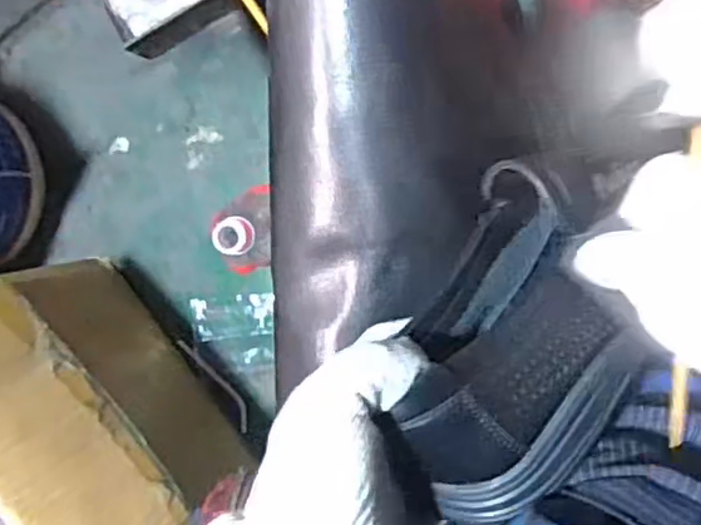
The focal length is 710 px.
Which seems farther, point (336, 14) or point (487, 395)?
point (336, 14)

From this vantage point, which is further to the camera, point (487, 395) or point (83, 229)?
point (83, 229)

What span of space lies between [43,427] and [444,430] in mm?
422

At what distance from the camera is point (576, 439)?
1.049 feet

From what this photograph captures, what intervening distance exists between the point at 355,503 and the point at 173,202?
2.184 ft

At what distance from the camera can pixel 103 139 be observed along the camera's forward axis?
900mm

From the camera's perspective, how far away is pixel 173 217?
2.904ft

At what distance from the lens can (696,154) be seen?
0.286m

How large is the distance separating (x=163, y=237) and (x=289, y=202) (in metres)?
0.528

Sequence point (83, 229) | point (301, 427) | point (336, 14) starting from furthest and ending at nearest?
1. point (83, 229)
2. point (336, 14)
3. point (301, 427)

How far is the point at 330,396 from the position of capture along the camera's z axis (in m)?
0.280

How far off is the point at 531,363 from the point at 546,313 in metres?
0.024

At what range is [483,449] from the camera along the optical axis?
1.010ft

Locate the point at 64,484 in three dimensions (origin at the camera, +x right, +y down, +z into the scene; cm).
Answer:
(-21.3, 16.9, 61.1)

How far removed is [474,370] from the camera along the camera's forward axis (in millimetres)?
306

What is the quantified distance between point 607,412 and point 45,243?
79.2 cm

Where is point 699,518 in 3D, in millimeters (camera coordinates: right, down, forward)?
(153, 112, 298)

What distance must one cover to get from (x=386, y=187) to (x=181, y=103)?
22.41 inches

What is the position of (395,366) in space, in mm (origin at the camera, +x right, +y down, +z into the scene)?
(20, 42, 292)

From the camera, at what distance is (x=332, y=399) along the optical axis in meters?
0.279

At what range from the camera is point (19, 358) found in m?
0.646

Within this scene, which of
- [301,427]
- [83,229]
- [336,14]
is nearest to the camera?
[301,427]
